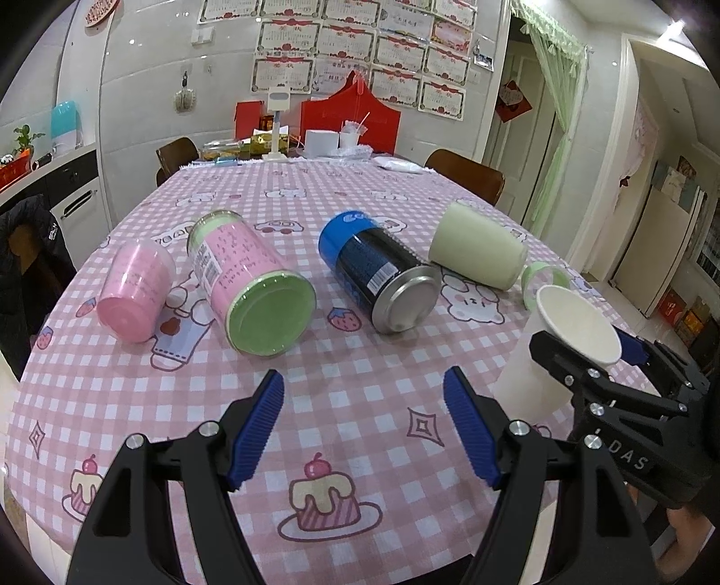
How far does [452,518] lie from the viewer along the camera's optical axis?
0.382 feet

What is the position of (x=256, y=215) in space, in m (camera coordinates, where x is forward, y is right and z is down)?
(0.389, -0.162, -0.131)

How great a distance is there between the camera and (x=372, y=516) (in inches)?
4.57

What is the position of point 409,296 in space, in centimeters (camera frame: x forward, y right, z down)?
(19.9, 3.4, -0.3)

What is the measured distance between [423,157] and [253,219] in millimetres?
1288

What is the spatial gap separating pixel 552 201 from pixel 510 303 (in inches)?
85.11

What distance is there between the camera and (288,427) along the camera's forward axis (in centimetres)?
15.3

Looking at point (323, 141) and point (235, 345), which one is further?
point (323, 141)

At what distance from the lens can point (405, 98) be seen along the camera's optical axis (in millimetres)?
1114

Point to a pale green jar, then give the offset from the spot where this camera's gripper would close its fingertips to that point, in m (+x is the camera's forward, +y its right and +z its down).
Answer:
(477, 257), offset (0.155, 0.127, -0.083)

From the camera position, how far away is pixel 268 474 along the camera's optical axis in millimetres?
126

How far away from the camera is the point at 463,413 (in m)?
0.092

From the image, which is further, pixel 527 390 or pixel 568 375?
pixel 527 390

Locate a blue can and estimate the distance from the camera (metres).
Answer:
[383, 275], 0.196 metres

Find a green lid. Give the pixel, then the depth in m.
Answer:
(252, 284), 0.152 m

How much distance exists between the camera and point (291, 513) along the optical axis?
11.1cm

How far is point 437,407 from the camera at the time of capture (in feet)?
0.590

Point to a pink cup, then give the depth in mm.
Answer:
(135, 288), 156 mm

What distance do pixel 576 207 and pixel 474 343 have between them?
87.18 inches

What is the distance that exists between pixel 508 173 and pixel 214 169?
7.420 ft

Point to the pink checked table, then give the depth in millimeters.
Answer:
(360, 189), 553 millimeters
